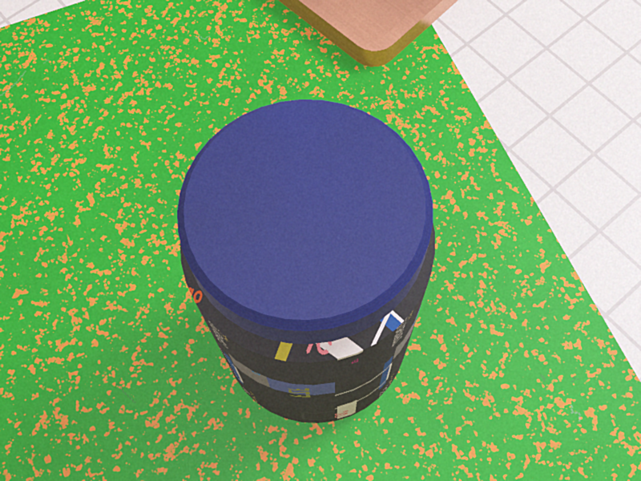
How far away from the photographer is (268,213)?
7.10 inches

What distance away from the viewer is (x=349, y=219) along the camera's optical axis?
0.179 m

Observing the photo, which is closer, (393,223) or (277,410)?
(393,223)

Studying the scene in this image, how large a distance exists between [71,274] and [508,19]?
0.714ft

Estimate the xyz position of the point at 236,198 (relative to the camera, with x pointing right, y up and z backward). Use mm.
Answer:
(-20, 10, -182)

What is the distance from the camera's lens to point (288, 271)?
0.174 metres

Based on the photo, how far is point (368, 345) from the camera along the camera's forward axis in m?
0.187

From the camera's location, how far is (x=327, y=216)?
0.590 ft

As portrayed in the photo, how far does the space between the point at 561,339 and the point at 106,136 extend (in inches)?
7.88

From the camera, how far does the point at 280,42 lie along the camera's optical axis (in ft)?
1.106

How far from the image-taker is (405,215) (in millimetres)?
179

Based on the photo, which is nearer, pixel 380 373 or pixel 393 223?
pixel 393 223

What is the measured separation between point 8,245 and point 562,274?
8.56 inches

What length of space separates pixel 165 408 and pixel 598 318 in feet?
0.537

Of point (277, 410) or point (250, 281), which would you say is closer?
point (250, 281)

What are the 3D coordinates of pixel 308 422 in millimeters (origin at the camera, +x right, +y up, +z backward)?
(-4, -65, -271)

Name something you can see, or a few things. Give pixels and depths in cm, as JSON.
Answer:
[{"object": "jar", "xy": [308, 253], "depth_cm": 17.6}]

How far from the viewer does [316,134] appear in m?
0.189
